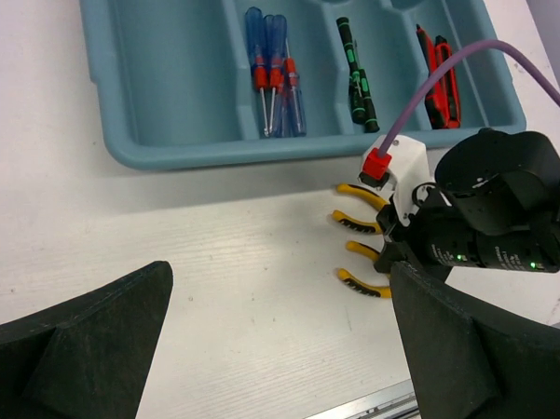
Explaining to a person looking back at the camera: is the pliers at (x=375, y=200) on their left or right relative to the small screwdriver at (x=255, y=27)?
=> left
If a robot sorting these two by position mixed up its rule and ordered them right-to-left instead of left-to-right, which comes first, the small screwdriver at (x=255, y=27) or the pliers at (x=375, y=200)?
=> the pliers
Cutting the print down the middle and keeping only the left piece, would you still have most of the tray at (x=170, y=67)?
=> yes
